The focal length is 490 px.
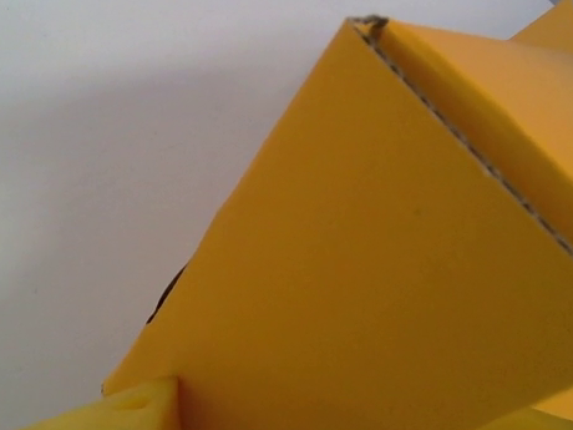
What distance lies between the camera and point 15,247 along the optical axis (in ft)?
0.457

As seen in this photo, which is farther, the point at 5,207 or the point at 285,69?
the point at 285,69

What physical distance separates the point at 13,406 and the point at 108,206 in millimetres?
67

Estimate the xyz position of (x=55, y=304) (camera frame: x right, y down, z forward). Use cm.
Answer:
(-6.6, 2.6, 13.7)

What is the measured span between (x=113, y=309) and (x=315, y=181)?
0.346ft

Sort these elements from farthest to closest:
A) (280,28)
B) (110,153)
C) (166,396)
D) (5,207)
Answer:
(280,28), (110,153), (5,207), (166,396)

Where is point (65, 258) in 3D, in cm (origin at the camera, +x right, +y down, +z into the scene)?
(-6.7, 1.3, 14.5)

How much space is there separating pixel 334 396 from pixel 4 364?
99mm

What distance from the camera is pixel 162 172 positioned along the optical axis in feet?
0.588

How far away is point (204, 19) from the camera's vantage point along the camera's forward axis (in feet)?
0.785

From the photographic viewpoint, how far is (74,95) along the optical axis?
0.581 feet

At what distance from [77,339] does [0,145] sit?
6.8 centimetres

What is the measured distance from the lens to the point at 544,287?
0.154ft

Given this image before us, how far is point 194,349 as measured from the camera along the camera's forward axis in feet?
0.272

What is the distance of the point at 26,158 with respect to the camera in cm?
15.5

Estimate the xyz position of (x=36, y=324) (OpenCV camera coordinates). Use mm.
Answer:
(-69, 30, 132)

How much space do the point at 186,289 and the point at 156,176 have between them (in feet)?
0.338

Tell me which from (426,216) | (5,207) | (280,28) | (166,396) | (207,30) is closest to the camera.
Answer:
(426,216)

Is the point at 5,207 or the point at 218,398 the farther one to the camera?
the point at 5,207

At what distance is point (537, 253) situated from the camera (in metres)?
0.047

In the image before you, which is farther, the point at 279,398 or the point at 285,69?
the point at 285,69

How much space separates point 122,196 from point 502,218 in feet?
0.462

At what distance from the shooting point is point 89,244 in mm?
151
